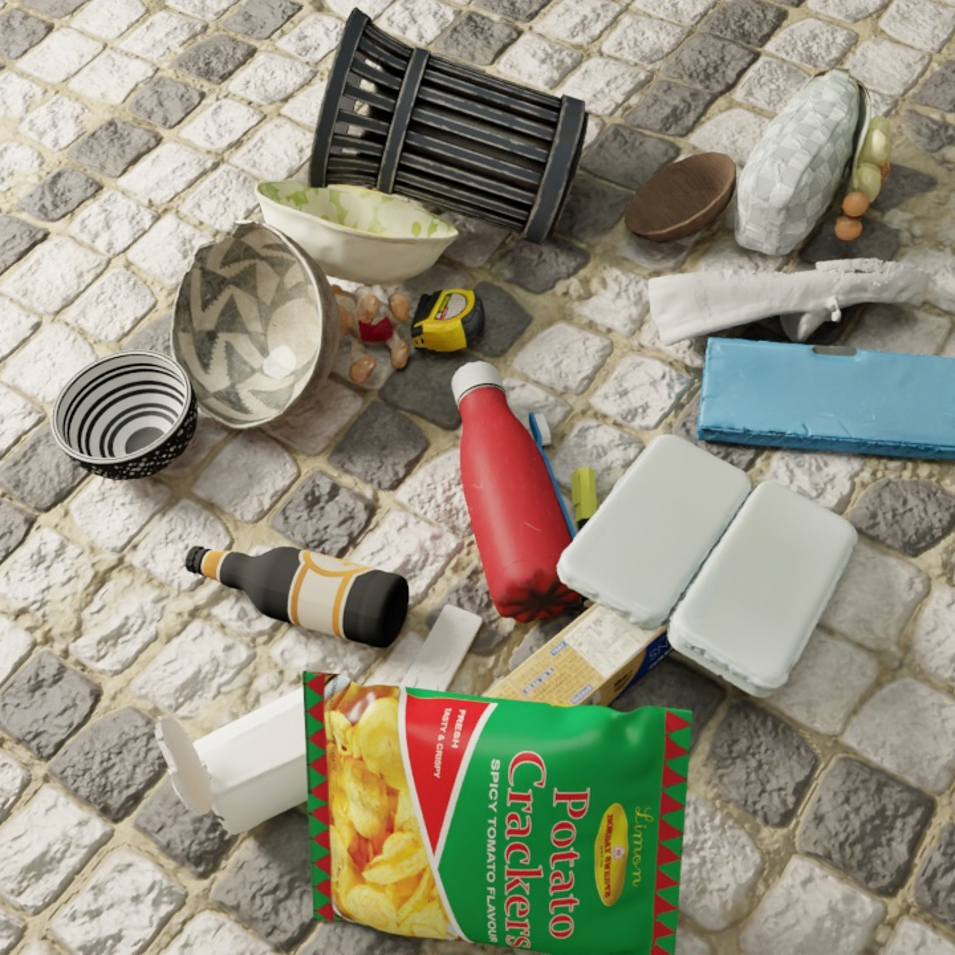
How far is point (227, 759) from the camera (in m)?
0.81
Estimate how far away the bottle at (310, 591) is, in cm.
96.8
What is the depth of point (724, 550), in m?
0.91
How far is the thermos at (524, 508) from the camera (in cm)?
99.9
